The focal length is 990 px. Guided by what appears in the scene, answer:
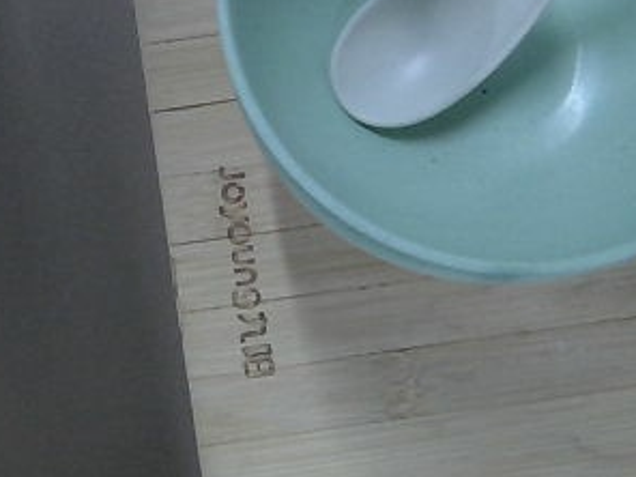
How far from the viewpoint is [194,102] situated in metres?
0.331

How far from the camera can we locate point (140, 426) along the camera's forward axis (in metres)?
0.341

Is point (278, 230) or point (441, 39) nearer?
point (441, 39)

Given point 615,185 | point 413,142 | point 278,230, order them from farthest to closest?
point 278,230, point 413,142, point 615,185

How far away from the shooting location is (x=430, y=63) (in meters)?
0.267

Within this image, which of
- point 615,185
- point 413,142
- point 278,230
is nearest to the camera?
point 615,185

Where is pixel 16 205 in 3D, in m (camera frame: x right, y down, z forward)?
(-0.104, -0.012, 0.339)

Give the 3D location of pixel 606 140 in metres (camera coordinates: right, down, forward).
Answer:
(0.076, -0.026, 0.266)

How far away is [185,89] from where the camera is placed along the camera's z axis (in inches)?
13.02

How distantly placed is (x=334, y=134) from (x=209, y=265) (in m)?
0.089

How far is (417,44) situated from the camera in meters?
0.267

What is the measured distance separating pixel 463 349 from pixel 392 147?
92 millimetres

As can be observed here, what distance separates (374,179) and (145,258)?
0.369 ft

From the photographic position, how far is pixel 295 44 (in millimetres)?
258

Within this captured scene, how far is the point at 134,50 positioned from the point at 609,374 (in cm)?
19.4

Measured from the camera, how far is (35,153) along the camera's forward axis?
0.339 m

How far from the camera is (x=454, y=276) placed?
22.3 cm

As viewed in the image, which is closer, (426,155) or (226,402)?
(426,155)

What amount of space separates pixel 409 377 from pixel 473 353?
0.023 m

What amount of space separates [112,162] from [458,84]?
132 millimetres

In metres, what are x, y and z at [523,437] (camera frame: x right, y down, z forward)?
(0.068, 0.066, 0.334)

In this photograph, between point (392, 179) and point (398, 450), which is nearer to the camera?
point (392, 179)

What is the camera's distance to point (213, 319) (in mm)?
332
